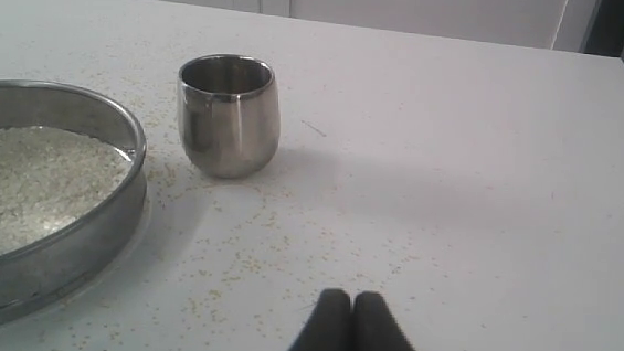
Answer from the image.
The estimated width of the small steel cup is 6.9 cm.
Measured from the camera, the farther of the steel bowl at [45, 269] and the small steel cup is the small steel cup.
